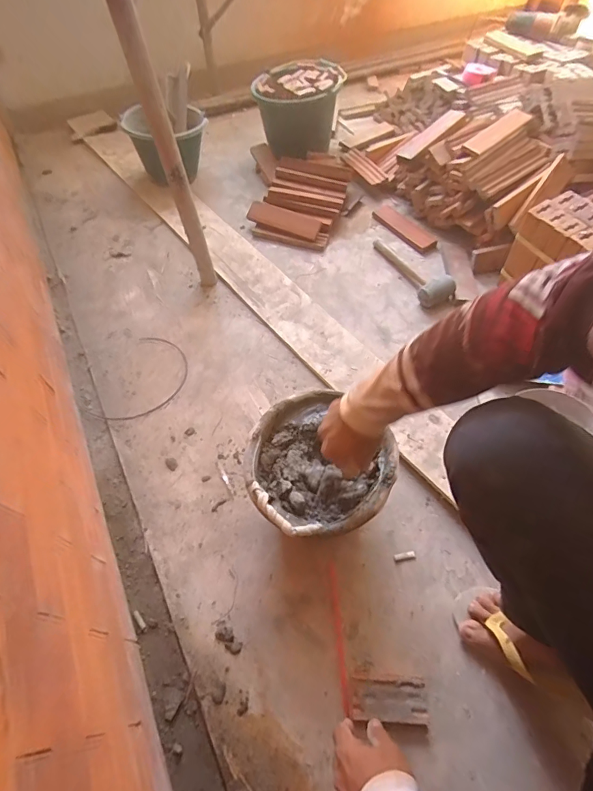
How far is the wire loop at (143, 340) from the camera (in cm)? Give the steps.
Edges: (172, 342), (104, 422)
True size ≈ 24.8 cm
Size in pixels = √((172 - 104)² + (422 - 342)²) = 105 px
Focal length ≈ 420 px
Depth = focal length · true size / size in pixels = 420 · 24.8 / 105 = 99.2 cm
